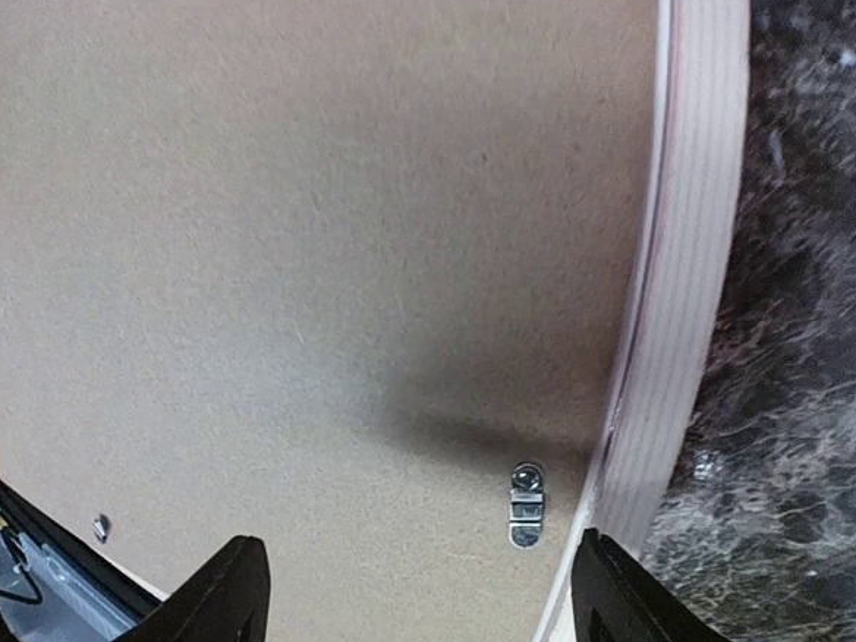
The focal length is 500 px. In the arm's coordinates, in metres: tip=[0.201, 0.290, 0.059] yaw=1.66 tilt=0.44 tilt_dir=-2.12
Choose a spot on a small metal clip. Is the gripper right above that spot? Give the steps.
Small metal clip: pixel (528, 500)
Spot straight below the gripper: (469, 485)
Error right in the image ≈ 0.016 m
Error up in the image ≈ -0.001 m
Image right, in the arm's axes = (cos(yaw), sin(yaw)) = (cos(1.66), sin(1.66)) = (-0.089, 0.996)
Image up, in the arm's axes = (-sin(yaw), cos(yaw)) = (-0.996, -0.089)
Move = error right × image right + error up × image up = 0.016 × (-0.089, 0.996) + (-0.001) × (-0.996, -0.089) = (0.000, 0.016) m
Goal = tip + move = (0.201, 0.290) + (0.000, 0.016) = (0.201, 0.306) m
Length of the move = √(0.000² + 0.016²) = 0.016 m
Lined up (within 0.02 m)? 0.016 < 0.02, so yes
